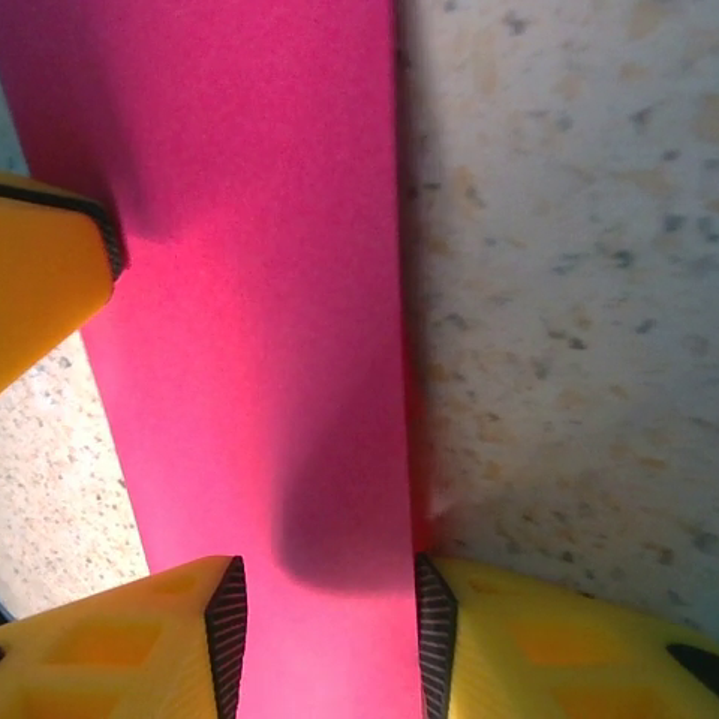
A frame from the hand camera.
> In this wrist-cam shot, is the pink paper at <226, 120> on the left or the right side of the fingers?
Should be left.
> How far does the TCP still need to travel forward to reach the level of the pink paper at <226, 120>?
About 0.8 inches.
